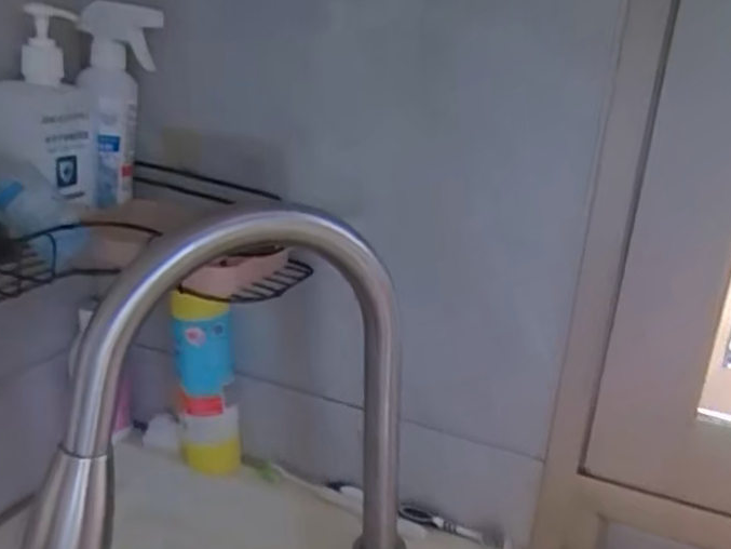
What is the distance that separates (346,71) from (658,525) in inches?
19.71

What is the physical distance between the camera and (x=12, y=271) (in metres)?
0.567

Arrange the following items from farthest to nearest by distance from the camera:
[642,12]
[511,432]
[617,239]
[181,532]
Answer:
[181,532], [511,432], [617,239], [642,12]

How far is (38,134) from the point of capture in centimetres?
59.8

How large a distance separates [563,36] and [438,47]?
0.114 metres

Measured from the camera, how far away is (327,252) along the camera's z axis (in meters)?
0.474

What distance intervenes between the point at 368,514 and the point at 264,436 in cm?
22.4

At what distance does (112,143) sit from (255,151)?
0.140 m

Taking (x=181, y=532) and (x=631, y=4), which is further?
(x=181, y=532)

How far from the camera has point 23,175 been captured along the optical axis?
0.589 metres

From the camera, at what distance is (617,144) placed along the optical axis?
0.574m

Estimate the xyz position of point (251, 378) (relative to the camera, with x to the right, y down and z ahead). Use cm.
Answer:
(-11.8, 10.8, 75.4)

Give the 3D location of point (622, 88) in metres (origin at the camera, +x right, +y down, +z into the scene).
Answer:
(0.197, -0.143, 0.559)

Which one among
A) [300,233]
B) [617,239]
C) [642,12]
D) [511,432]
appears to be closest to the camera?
[300,233]

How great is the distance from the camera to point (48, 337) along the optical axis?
73.5 cm

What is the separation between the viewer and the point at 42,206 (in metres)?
0.573

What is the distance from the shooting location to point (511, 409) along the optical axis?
2.157 ft

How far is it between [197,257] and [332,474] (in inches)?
16.13

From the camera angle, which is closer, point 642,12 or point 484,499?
point 642,12

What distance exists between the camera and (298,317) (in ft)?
2.327

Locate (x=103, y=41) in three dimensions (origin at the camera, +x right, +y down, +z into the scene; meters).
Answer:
(-0.240, -0.213, 0.668)

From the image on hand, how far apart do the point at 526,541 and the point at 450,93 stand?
451 mm

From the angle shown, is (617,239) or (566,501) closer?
(617,239)
